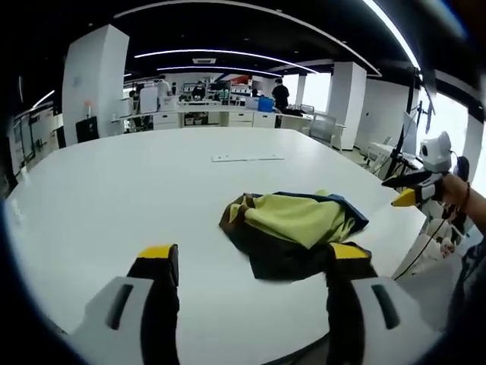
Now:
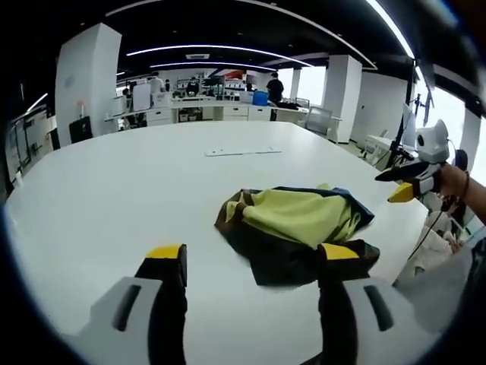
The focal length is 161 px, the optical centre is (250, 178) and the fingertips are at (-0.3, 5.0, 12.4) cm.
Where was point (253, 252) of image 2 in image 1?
[253, 250]
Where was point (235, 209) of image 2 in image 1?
[237, 211]
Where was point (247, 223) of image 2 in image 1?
[249, 224]
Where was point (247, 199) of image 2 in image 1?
[249, 202]
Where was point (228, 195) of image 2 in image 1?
[232, 198]
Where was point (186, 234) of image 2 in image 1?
[189, 235]
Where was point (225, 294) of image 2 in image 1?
[226, 286]
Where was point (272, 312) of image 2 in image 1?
[269, 303]
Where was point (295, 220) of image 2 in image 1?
[292, 222]
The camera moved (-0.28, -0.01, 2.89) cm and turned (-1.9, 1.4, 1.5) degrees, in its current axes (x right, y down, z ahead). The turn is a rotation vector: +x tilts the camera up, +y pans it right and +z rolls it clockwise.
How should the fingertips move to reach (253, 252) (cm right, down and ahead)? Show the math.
Same point in image 1: (253, 250)
Lens distortion: small
Without the rotation = (253, 250) rotated by (1.9, -1.4, -1.5) degrees = (251, 244)
Shift in y = 244 - 252 = -8 px, too small to triangulate
Depth by eye ≈ 22.5 cm
Right of the camera ≈ 0.6 cm
Down from the camera ≈ 11.2 cm
From the fingertips = (right, down, depth) - fingertips = (0.6, 11.2, 22.5) - (-0.3, 5.0, 12.4) = (0.9, 6.2, 10.1) cm
Between the fingers? no
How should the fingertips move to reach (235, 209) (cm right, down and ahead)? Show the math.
Same point in image 1: (237, 211)
Lens distortion: small
Without the rotation = (237, 211) rotated by (1.9, -1.4, -1.5) degrees = (234, 206)
Shift in y = 206 - 209 = -3 px, too small to triangulate
Depth by eye ≈ 28.2 cm
Right of the camera = (x - centre x) × depth / focal length = (235 - 250) × 28.2 / 161 = -2.6 cm
Down from the camera = (y - centre y) × depth / focal length = (209 - 178) × 28.2 / 161 = 5.4 cm
From the fingertips = (right, down, depth) - fingertips = (-2.6, 5.4, 28.2) - (-0.3, 5.0, 12.4) = (-2.3, 0.4, 15.8) cm
Between the fingers? no
